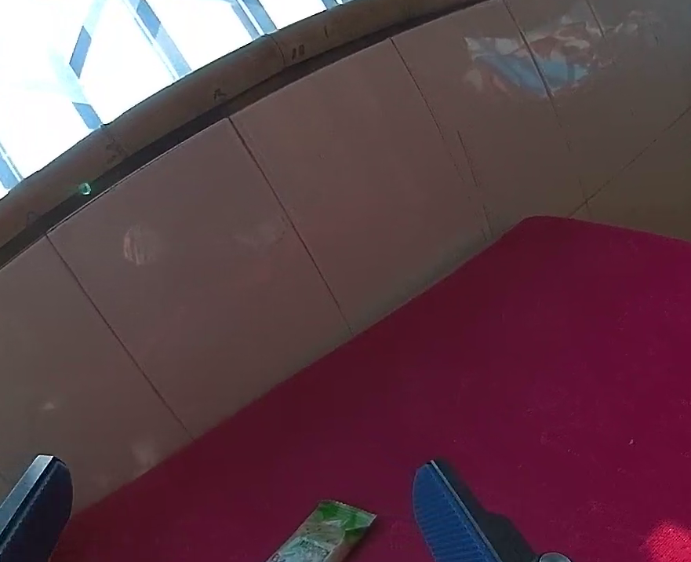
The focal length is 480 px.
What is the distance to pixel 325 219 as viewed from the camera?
18.50 inches

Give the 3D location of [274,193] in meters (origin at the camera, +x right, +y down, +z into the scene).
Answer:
(-0.064, -0.083, 0.448)

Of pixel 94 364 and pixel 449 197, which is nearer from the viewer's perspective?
pixel 94 364

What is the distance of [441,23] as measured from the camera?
1.611 ft

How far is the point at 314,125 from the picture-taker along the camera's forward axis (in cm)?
45.2

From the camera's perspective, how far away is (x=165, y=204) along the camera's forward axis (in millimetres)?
408

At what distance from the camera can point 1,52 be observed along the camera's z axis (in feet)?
1.595

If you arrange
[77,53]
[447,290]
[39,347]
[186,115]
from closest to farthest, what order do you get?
1. [39,347]
2. [186,115]
3. [447,290]
4. [77,53]

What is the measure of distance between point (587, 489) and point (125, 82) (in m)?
0.665

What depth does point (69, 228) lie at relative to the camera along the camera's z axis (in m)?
0.375

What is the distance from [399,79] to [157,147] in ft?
0.843

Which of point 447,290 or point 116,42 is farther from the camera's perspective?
point 116,42

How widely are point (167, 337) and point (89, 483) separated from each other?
0.181 m

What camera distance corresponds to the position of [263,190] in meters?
0.442

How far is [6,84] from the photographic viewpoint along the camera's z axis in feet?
1.629

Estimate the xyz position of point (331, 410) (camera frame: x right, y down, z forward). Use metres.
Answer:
(-0.010, 0.108, 0.400)

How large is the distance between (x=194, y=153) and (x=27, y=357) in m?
0.247

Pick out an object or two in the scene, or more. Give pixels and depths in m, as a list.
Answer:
- red cloth [600,456]: 0.242 m
- green snack packet [311,553]: 0.258 m
- tiled wall [248,252]: 0.445 m
